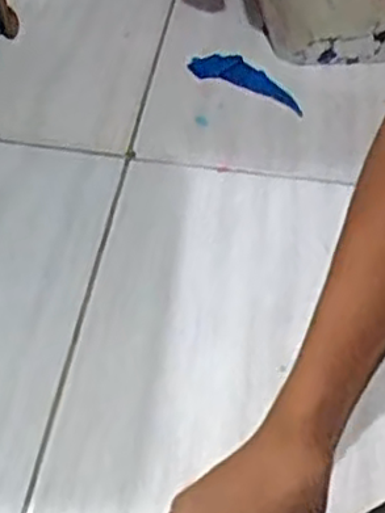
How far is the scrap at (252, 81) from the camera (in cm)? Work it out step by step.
Opposite edges: (187, 65), (300, 106)
Physical size ≈ 12.8 cm
Size in the image = √((300 - 187)² + (106 - 65)²) = 120 px
Focal length ≈ 840 px
Depth = focal length × physical size / size in the image = 840 × 12.8 / 120 = 89.6 cm
